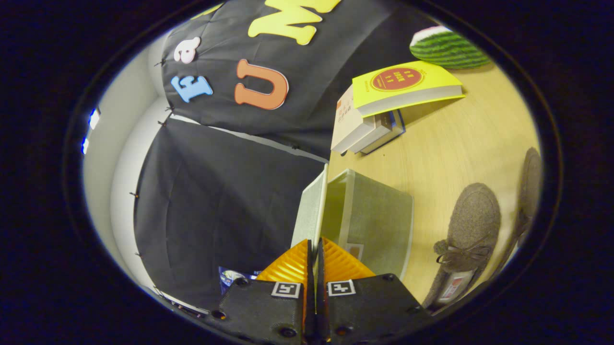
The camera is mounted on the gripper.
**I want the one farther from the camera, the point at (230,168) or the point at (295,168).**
The point at (295,168)

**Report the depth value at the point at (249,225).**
80.7 centimetres

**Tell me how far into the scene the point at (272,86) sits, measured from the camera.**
57.9 centimetres

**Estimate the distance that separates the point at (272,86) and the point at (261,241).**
95.5 centimetres

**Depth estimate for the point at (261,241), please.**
80.0 centimetres

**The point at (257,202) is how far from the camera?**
86.8 centimetres

